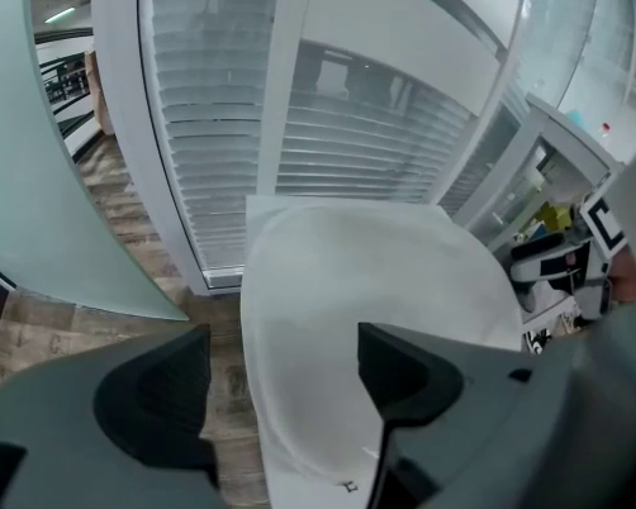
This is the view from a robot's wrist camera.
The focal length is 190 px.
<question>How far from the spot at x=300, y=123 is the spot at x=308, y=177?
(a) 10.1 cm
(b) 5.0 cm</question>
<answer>(a)</answer>
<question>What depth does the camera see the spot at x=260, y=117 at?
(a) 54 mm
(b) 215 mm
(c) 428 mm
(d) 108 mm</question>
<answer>(b)</answer>
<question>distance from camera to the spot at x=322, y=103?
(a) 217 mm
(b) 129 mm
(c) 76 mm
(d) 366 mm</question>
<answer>(a)</answer>
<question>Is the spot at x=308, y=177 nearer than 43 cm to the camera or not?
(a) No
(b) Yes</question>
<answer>(b)</answer>
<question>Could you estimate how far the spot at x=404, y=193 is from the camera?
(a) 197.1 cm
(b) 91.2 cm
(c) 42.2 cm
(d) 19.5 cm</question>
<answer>(c)</answer>
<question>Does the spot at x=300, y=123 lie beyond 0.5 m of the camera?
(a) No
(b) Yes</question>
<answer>(a)</answer>
